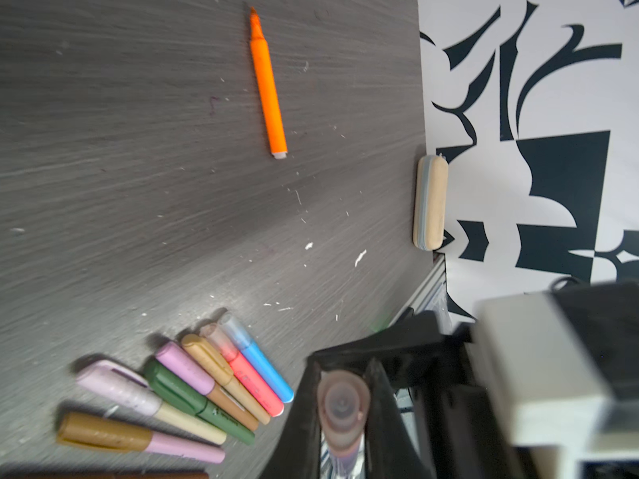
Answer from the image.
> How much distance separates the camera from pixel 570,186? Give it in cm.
Pixel 570,186 sits about 46.1 cm away.
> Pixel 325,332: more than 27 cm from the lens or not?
Yes
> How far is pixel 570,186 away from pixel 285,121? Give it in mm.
About 535 mm, straight-line.
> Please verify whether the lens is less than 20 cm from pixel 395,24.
No
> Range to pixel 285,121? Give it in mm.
Roughly 284 mm from the viewpoint.
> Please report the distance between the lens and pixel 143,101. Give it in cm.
I'd estimate 19.4 cm.
